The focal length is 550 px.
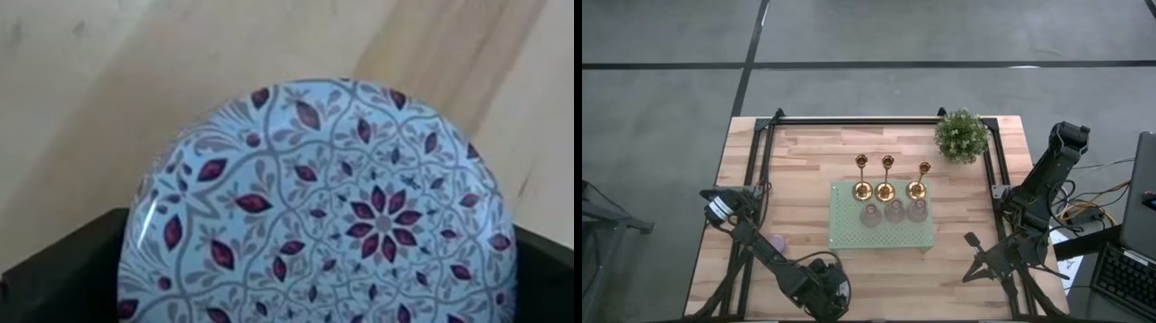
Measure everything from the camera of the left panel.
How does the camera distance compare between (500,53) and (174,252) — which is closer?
(174,252)

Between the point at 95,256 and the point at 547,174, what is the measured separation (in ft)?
0.385

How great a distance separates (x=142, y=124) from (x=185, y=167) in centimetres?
3.8

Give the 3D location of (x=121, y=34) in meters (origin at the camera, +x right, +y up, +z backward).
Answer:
(-0.034, 0.026, -0.111)

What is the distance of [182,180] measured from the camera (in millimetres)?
79

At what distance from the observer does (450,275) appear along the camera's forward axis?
8.4 centimetres

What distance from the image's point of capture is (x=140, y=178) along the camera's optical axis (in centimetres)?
11.3

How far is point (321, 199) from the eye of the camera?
8.1 centimetres

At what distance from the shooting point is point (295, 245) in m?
0.080

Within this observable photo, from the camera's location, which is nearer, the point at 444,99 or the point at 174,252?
the point at 174,252

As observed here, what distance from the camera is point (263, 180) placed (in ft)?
0.261

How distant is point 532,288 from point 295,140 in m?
0.042

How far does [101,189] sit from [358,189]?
56mm

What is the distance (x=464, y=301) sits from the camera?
84 millimetres

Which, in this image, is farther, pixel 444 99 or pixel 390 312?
pixel 444 99

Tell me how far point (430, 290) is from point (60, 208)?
72 millimetres

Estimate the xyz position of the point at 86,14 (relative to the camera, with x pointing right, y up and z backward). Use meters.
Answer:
(-0.041, 0.030, -0.108)

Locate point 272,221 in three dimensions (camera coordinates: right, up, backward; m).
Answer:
(-0.002, -0.009, -0.080)

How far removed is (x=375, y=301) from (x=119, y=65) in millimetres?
69

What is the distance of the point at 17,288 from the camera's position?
7.1 centimetres

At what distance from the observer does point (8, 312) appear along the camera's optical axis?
0.064 metres
